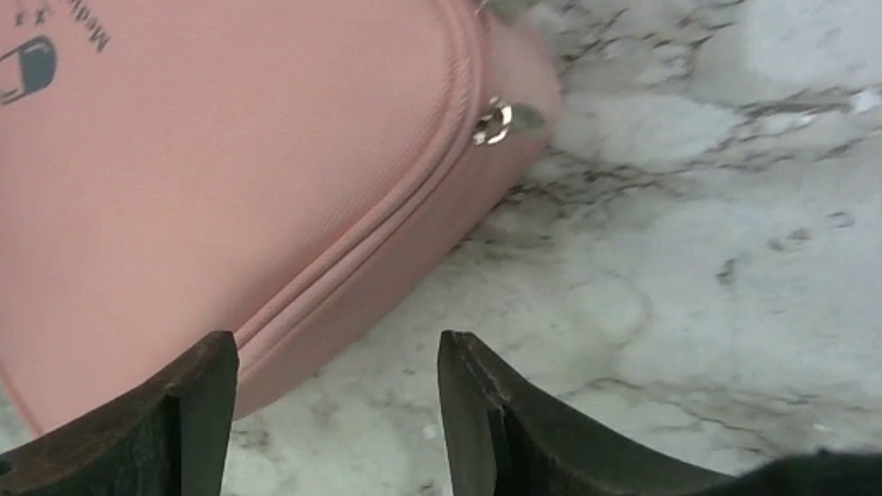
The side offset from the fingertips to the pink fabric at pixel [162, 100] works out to 5.3 centimetres to the left.
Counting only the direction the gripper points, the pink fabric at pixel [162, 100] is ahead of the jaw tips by 8.0 centimetres.
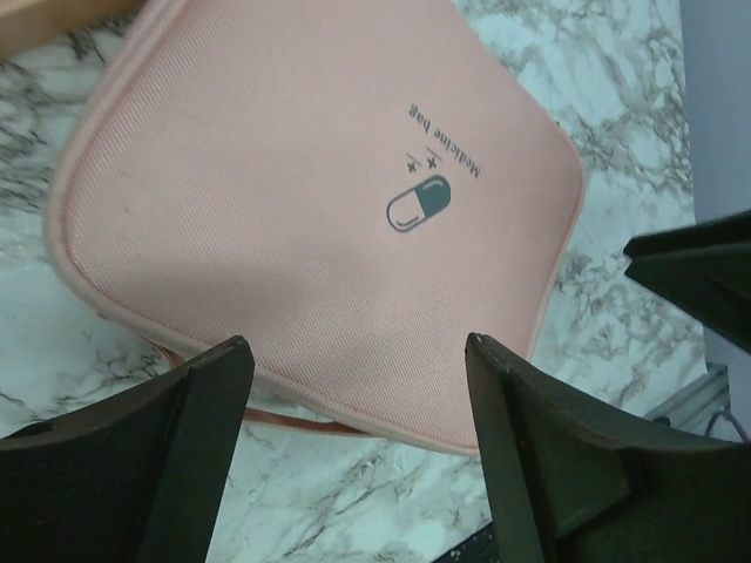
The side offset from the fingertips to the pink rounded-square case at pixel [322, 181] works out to 1.6 centimetres to the left.
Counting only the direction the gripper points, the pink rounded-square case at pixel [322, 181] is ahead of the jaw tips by 7.6 centimetres.
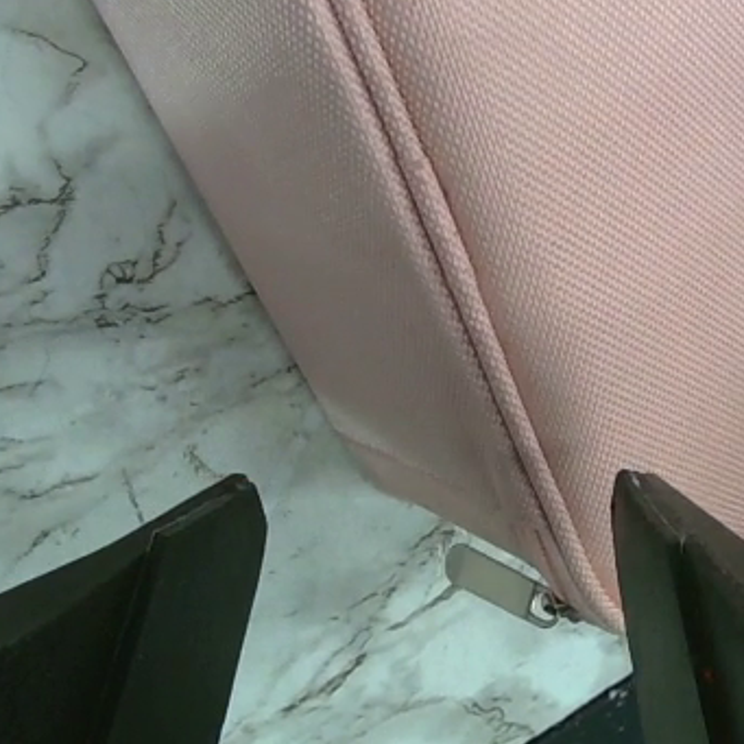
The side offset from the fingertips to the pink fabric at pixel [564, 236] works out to 2.2 centimetres to the right.
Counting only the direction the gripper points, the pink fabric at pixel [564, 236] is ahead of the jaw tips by 3.2 centimetres.
